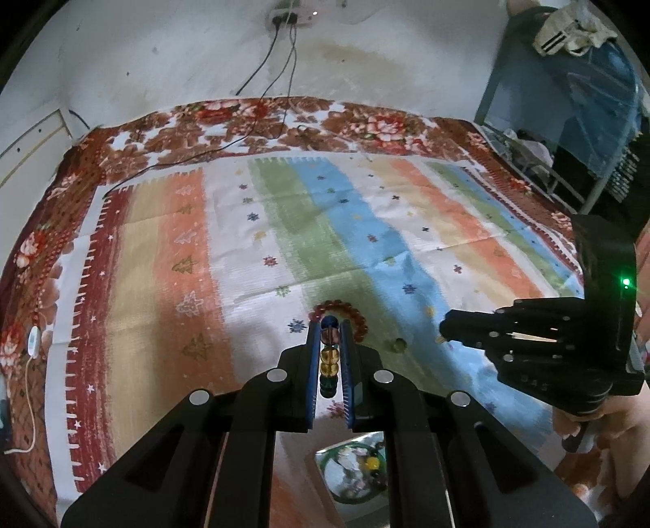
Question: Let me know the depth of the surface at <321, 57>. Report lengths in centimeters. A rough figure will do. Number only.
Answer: 75

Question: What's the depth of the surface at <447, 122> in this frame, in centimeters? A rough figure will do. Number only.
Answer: 102

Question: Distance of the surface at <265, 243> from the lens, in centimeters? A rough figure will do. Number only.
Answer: 40

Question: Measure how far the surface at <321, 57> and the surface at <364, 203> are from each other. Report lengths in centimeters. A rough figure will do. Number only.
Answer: 75

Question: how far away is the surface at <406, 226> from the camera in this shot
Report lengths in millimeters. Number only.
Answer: 501

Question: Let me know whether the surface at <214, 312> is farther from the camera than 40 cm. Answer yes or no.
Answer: no

